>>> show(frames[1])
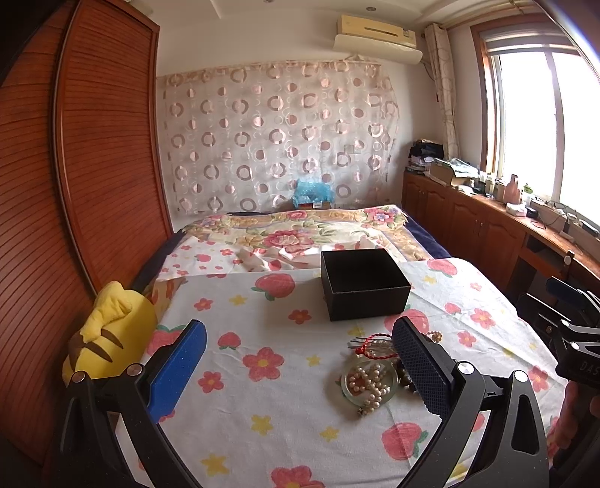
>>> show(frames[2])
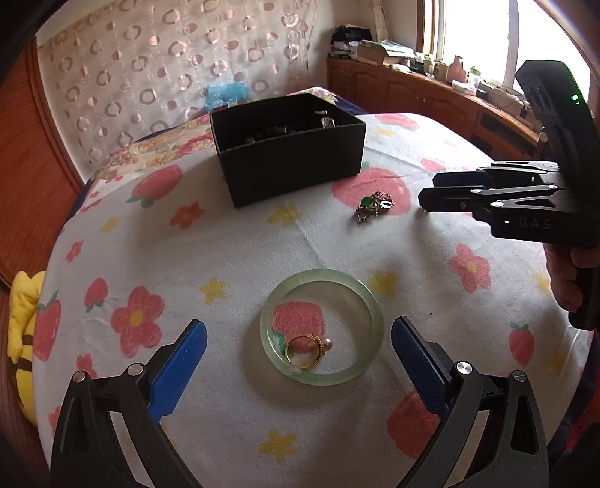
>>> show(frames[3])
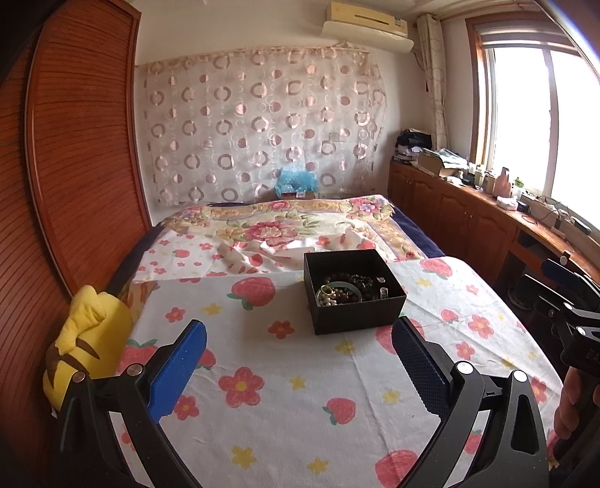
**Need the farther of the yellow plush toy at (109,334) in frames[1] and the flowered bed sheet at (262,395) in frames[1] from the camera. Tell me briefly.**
the yellow plush toy

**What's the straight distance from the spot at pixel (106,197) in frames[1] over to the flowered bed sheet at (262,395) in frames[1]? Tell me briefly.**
Around 0.92 metres.

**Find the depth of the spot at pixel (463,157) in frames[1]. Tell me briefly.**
The depth is 1.63 metres.

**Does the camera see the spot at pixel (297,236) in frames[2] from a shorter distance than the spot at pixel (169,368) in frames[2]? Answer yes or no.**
No.

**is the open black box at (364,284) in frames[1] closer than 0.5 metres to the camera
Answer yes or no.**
Yes.

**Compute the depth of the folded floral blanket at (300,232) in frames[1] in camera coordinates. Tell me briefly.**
Estimated at 1.33 metres.

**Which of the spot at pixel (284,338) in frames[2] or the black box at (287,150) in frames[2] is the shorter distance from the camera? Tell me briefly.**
The closer one is the spot at pixel (284,338) in frames[2].

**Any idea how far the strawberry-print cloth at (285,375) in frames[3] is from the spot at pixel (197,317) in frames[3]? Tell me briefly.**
The distance is about 0.17 metres.

